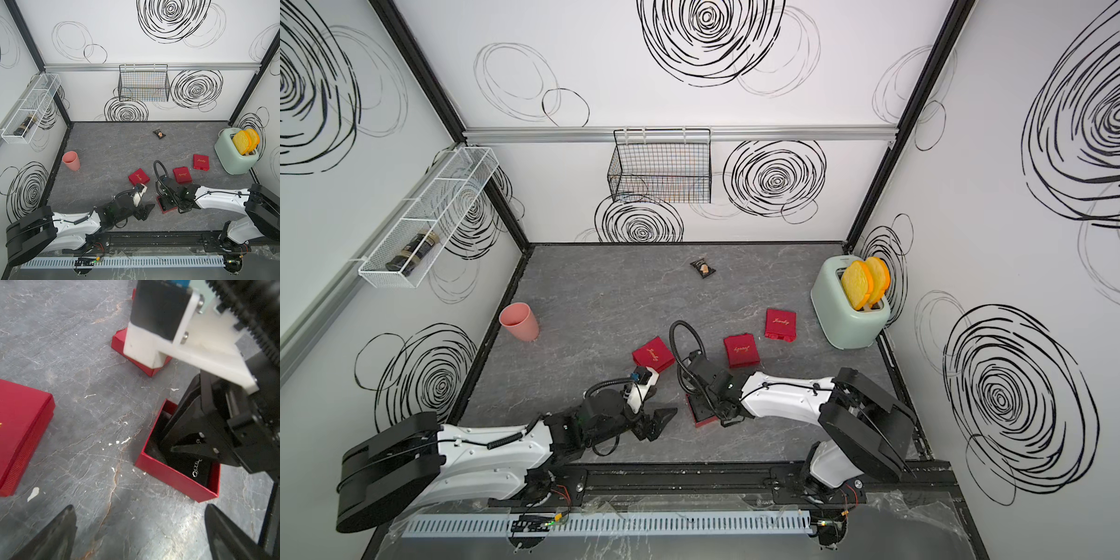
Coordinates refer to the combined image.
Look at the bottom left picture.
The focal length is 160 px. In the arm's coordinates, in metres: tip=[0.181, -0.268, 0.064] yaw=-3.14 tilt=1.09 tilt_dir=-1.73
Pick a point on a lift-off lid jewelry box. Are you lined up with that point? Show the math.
Lift-off lid jewelry box: at (174, 481)
Where the gripper would land if lowered straight down: (119, 519)
Gap right in the image ≈ 0.053 m
Gap up in the image ≈ 0.032 m
Image right, in the arm's axes = (cos(yaw), sin(yaw)) = (cos(-3.14), sin(-3.14)) = (-1.000, -0.002)
Image up, in the arm's axes = (-sin(yaw), cos(yaw)) = (0.002, -1.000)
Move = gap right × image right + gap up × image up = 0.053 × (-1.000, -0.002) + 0.032 × (0.002, -1.000) = (-0.053, -0.032) m
New position = tip + move = (0.181, -0.268) + (-0.053, -0.032) = (0.128, -0.300) m
Distance to move = √((-0.053)² + (-0.032)²) = 0.062 m
Lined up (within 0.02 m)? 0.062 ≥ 0.02, so no
